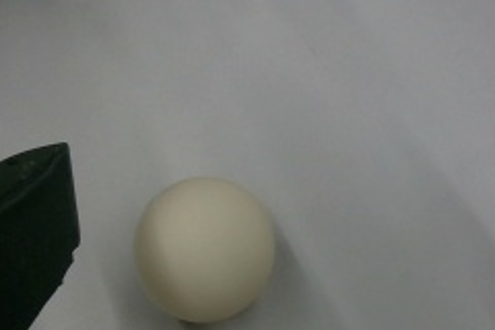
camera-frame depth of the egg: 11.4 cm
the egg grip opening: 3.8 cm
